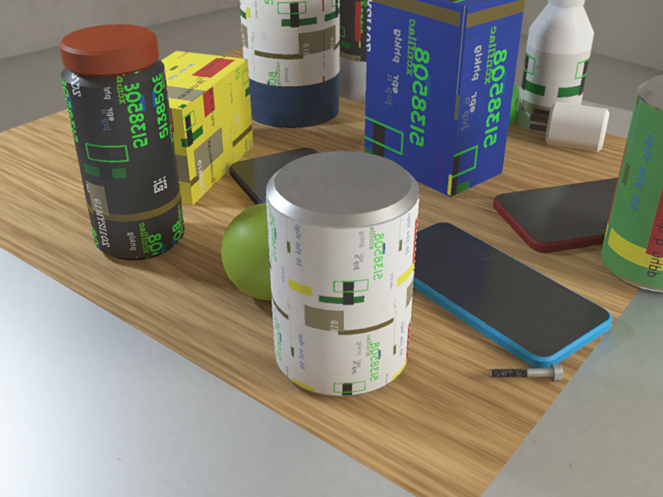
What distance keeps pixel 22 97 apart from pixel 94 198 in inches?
116.34

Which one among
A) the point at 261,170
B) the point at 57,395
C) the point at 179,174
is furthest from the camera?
the point at 261,170

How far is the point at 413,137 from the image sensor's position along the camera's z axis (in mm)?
585

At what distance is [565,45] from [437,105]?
6.23 inches

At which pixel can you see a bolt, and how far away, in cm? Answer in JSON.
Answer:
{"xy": [530, 373], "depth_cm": 40.2}

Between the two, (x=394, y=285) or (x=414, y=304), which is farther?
(x=414, y=304)

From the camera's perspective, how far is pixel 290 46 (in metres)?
0.649

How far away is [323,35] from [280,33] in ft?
0.126

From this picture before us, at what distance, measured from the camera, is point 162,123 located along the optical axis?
0.466 m

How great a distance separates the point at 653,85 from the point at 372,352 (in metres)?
0.228

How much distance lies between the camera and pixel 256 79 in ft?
2.222

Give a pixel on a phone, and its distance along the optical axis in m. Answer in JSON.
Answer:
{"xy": [504, 296], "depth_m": 0.456}

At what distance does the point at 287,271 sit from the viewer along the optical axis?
0.362m

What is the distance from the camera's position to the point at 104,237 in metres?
0.494

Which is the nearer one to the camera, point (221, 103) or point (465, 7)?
point (465, 7)

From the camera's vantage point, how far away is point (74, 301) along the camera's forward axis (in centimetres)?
46.8

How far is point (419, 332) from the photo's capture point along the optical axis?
441mm

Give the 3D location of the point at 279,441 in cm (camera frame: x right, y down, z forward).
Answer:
(-2.5, 9.5, 37.0)

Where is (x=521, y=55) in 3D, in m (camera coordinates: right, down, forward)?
(0.898, -0.909, 3.576)
